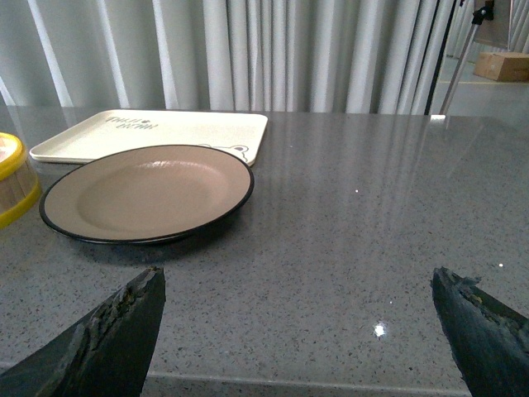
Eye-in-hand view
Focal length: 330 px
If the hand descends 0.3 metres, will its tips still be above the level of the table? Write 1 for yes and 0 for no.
0
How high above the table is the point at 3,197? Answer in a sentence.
Its height is 0.033 metres.
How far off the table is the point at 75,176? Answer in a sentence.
It's 0.048 metres up.
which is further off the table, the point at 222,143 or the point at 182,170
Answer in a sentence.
The point at 182,170 is higher.
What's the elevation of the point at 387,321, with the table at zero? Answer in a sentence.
It's 0.000 metres up.
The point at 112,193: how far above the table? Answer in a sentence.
Its height is 0.026 metres.
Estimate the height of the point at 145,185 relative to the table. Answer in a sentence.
It's 0.023 metres up.
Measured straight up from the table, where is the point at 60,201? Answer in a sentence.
Its height is 0.045 metres.
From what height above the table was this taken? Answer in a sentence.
It's 0.217 metres up.
